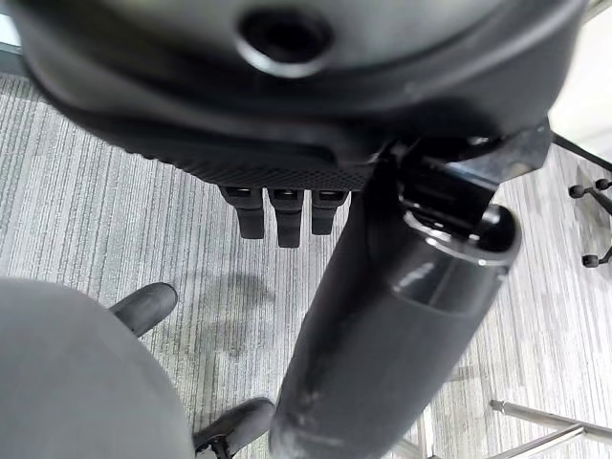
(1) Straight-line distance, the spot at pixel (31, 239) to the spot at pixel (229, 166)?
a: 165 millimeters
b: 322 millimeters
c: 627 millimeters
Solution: c
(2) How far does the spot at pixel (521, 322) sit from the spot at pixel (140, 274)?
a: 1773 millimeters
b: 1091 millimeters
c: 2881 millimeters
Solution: b
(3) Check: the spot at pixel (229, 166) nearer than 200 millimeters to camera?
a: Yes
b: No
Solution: a
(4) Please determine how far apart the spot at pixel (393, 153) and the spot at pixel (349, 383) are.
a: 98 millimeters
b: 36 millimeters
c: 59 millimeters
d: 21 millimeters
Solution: c
